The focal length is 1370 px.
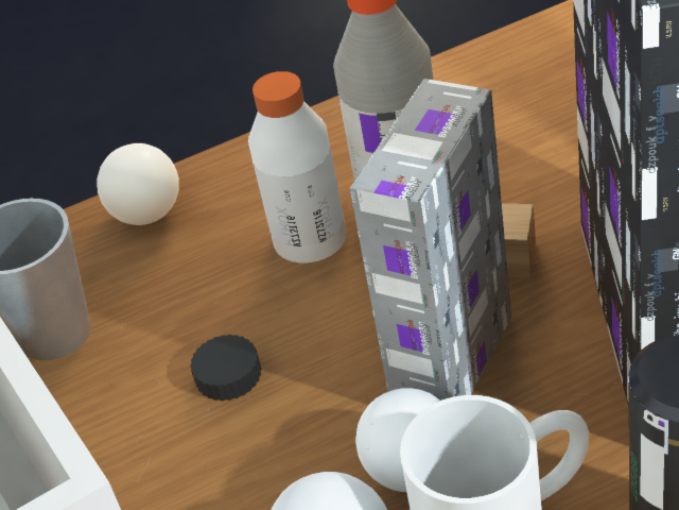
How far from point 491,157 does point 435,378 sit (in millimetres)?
127

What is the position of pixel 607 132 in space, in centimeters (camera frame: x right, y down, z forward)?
(13.9, -6.4, 71.5)

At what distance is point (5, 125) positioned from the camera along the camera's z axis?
272.1 centimetres

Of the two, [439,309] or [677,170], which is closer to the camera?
[677,170]

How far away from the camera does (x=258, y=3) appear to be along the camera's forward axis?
9.532ft

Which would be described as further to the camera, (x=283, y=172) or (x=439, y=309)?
(x=283, y=172)

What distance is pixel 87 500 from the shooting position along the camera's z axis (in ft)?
1.91

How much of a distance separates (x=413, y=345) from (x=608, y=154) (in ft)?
0.48

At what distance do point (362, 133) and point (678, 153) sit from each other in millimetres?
275

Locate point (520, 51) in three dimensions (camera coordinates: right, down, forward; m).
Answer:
(0.138, -0.155, 1.048)

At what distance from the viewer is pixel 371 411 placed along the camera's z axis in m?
0.75

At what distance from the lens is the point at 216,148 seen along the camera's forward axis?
40.06 inches

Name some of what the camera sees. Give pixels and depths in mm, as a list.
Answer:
- box (435, 240): 702 mm
- cap (226, 368): 836 mm
- ball (138, 184): 927 mm
- bottle (295, 171): 859 mm

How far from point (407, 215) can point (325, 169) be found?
19.7 centimetres

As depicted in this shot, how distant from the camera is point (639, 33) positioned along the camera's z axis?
58.0 centimetres

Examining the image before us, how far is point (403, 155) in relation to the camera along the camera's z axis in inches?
27.59

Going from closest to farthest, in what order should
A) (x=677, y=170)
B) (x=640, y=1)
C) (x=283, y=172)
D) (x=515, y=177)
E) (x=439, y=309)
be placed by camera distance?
1. (x=640, y=1)
2. (x=677, y=170)
3. (x=439, y=309)
4. (x=283, y=172)
5. (x=515, y=177)

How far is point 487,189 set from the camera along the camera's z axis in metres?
0.76
